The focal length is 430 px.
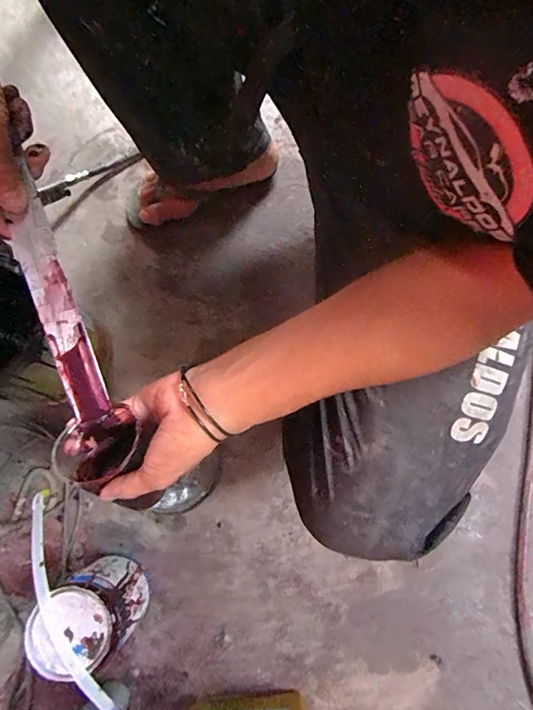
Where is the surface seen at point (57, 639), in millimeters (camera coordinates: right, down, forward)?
(-225, 306, 467)

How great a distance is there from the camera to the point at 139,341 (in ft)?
2.224

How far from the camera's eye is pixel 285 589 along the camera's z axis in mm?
599

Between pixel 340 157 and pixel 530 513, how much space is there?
0.550 meters

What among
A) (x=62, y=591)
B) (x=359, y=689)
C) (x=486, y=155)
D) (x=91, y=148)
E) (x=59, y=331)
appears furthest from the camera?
(x=91, y=148)

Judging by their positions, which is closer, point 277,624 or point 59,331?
point 59,331

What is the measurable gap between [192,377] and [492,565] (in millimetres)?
513

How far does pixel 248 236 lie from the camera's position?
0.725 metres

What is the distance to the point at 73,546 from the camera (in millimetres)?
607

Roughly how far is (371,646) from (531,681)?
0.206 metres

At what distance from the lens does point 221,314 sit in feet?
2.325

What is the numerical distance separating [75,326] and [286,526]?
41.4 centimetres

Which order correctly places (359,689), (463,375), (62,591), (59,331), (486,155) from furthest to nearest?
1. (359,689)
2. (62,591)
3. (59,331)
4. (463,375)
5. (486,155)

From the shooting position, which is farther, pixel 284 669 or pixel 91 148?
pixel 91 148

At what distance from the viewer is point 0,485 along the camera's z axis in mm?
627

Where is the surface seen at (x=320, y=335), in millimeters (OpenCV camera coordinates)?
(41, -15, 325)

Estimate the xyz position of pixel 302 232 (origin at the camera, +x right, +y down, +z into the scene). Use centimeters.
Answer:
(6.1, -20.5, 72.6)

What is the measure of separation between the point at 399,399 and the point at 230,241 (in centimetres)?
47.0

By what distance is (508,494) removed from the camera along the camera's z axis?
615 millimetres

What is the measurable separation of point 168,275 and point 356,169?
1.277 feet

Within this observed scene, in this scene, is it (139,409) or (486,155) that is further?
(139,409)

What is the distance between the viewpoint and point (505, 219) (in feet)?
0.653

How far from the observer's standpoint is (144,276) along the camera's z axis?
0.699 meters
